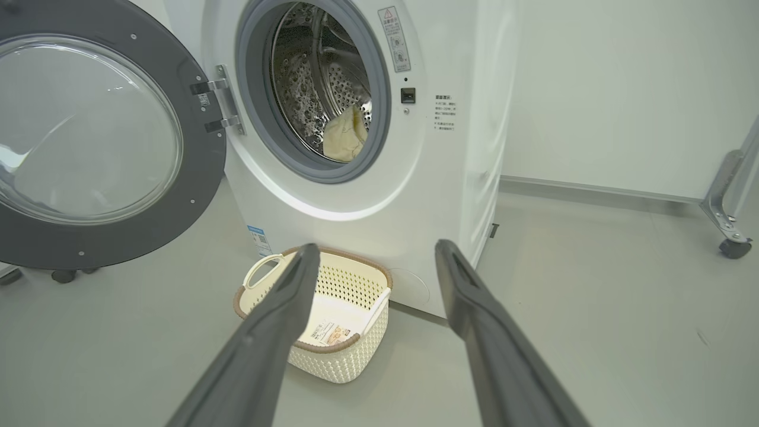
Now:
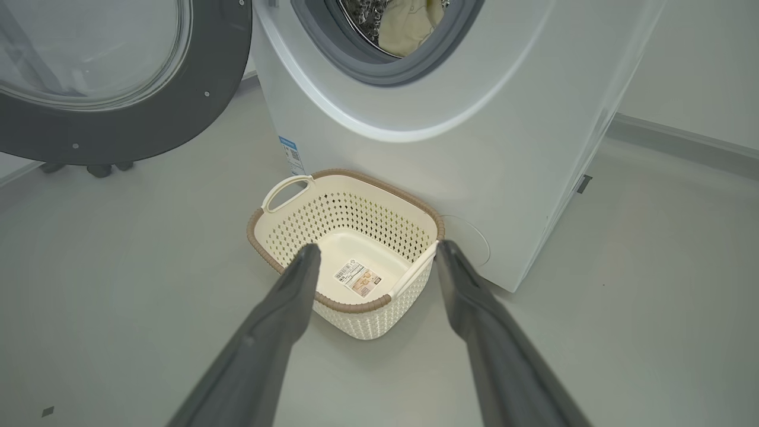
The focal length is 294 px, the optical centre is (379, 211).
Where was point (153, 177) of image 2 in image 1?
[122, 277]
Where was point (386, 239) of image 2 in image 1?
[349, 297]
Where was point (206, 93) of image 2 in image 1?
[192, 201]
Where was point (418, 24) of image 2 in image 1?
[349, 139]
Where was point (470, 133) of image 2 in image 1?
[395, 209]
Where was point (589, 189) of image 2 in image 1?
[499, 234]
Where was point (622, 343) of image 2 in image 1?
[539, 346]
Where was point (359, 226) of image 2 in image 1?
[325, 290]
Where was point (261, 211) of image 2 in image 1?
[243, 288]
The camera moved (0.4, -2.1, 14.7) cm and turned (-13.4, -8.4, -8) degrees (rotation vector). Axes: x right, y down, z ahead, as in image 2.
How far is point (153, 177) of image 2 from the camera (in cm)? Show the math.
In image 1: (122, 277)
Lens distortion: too large to triangulate
Depth ≈ 84.5 cm
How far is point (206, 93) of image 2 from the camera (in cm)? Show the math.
In image 1: (192, 201)
Lens distortion: small
Without the rotation = (192, 201) rotated by (13.4, 8.4, 8) degrees = (249, 111)
Parallax in x = 249 − 206 = 43 px
Pixels from centre = 249 − 379 = -130 px
Depth = (focal length × move right − pixels from centre × move ahead) / parallax = (294 × 0.4 − (-130) × 14.7) / 43 = (117.6 − (-1911)) / 43 = 2028.6 / 43 = 47.2 cm
